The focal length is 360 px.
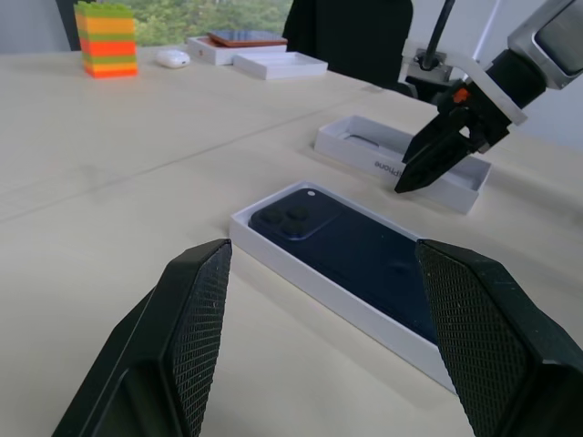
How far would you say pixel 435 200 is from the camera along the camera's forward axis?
1.148 feet

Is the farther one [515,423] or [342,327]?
[342,327]

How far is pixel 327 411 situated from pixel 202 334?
0.113 m

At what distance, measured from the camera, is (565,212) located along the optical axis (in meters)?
0.379

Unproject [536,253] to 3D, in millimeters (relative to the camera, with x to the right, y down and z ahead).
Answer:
(211, 28, 303)

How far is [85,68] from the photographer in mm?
486

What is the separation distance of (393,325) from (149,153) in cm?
26.2

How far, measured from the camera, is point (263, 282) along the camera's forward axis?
0.224 m

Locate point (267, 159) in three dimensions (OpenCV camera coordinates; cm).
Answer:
(-2.4, -6.2, 36.3)

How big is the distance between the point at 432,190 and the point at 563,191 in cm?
20.5

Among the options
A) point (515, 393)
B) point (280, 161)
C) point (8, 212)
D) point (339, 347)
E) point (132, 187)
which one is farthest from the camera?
point (280, 161)

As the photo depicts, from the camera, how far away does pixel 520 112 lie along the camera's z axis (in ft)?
0.905

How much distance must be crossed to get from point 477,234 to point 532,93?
121 mm

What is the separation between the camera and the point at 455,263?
0.081 meters

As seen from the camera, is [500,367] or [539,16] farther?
[539,16]

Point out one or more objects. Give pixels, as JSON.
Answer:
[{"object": "phone", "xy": [354, 251]}]

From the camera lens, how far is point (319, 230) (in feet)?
0.805

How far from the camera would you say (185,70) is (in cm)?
57.8
